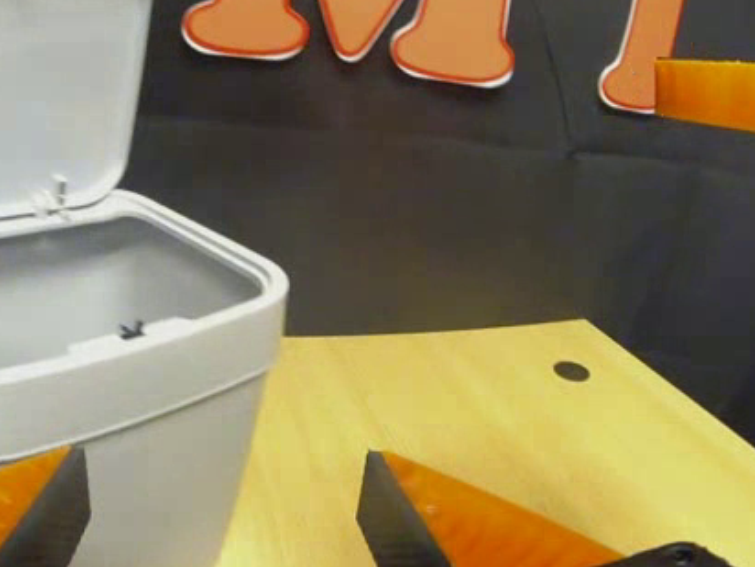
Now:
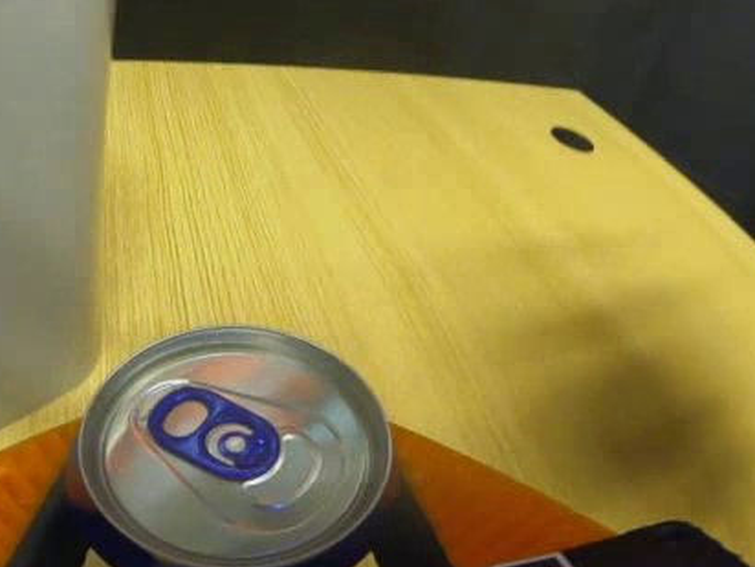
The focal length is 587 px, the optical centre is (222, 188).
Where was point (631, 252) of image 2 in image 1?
[608, 464]
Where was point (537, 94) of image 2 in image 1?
[546, 330]
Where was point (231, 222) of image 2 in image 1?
[303, 472]
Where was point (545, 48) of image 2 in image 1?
[551, 295]
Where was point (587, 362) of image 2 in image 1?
hidden
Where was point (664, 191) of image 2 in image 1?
[649, 403]
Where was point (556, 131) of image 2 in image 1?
[558, 365]
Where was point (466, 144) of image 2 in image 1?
[481, 391]
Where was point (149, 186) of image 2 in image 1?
hidden
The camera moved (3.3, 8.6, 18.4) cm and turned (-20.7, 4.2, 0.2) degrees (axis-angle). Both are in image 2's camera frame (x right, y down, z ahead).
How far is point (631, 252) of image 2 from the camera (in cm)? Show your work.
Match in image 1: (608, 464)
Lens distortion: too large to triangulate
Estimated depth ≈ 43.6 cm
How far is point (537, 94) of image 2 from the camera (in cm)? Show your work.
Match in image 1: (546, 330)
Lens distortion: too large to triangulate
Estimated depth ≈ 70.1 cm
